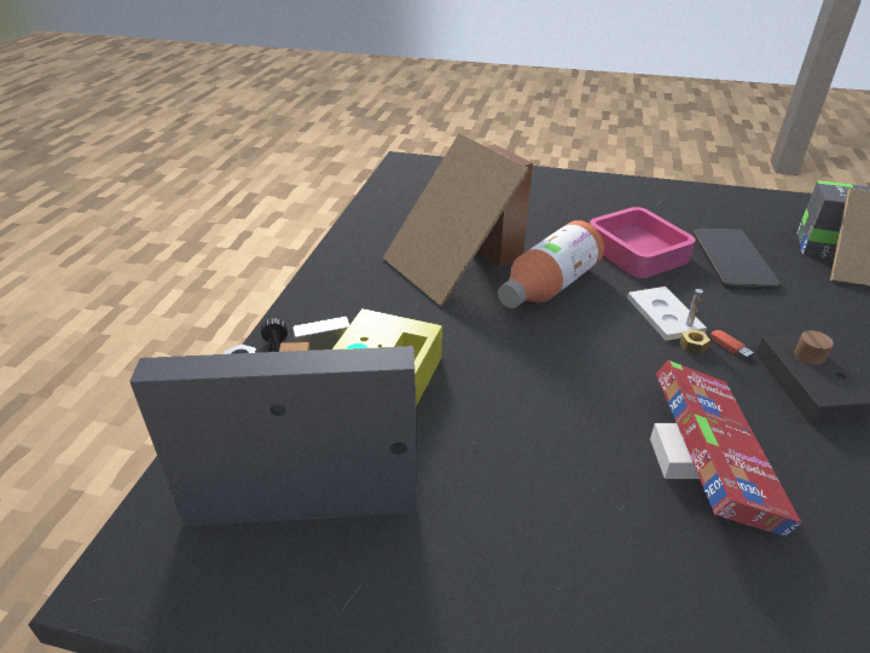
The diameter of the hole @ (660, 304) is 0.020 metres.
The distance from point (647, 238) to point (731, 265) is 0.115 metres.
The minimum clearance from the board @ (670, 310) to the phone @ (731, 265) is 0.078 metres.
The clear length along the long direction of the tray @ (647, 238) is 0.099 metres.
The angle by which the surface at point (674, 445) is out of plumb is 90 degrees.
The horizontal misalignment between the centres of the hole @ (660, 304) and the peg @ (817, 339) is 0.166 metres.
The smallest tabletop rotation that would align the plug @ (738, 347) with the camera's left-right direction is 58 degrees.
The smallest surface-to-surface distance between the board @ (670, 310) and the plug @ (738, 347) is 0.008 metres.
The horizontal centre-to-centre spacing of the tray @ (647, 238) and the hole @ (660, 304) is 0.138 metres.
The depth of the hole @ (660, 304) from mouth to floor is 0.004 metres.
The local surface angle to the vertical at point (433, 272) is 40 degrees.
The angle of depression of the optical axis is 37 degrees.
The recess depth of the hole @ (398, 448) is 0.010 metres.
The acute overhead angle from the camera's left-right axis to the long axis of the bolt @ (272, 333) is 79 degrees.
